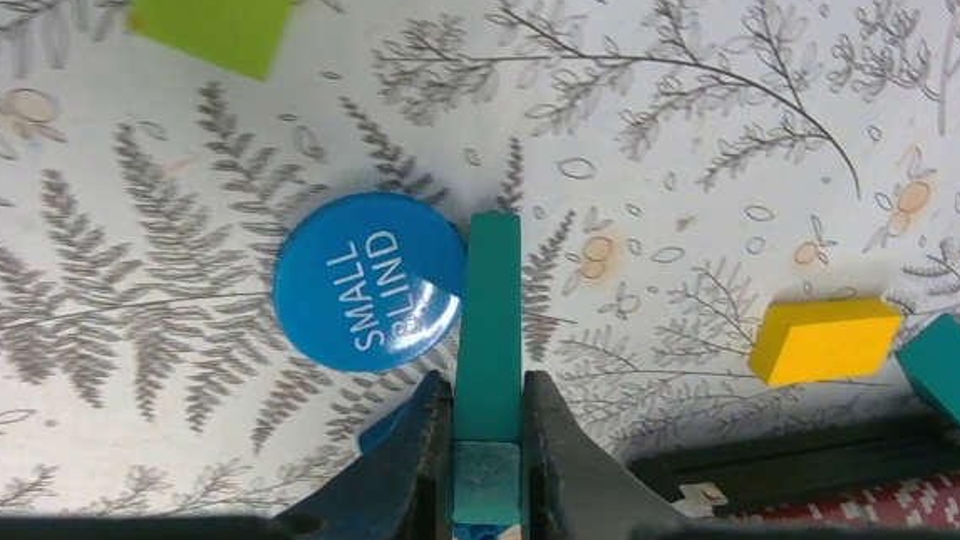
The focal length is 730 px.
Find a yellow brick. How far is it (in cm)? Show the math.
Position in the image: (821, 342)
Edge pixels: (822, 302), (827, 378)
Apparent span = sqrt((827 - 822)^2 + (378 - 302)^2) = 76 px
Physical span: about 2.7 cm
Distance from the camera = focal length * physical span / apparent span = 730 * 2.7 / 76 = 25.9 cm
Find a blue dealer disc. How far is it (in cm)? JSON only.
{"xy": [367, 287], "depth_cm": 18.1}
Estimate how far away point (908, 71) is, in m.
0.213
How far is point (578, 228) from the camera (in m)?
0.201
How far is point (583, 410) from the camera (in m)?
0.239
